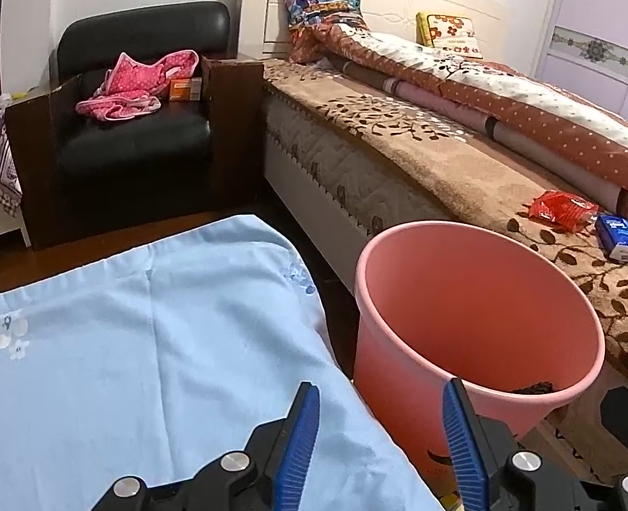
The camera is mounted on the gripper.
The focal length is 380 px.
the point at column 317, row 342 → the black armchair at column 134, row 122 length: 118 cm
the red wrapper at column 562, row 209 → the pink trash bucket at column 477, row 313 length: 20 cm
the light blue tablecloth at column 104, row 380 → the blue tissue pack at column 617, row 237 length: 56 cm
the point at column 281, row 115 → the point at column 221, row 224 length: 89 cm
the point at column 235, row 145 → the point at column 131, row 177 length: 38 cm
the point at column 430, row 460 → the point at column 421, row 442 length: 3 cm
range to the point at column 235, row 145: 126 cm
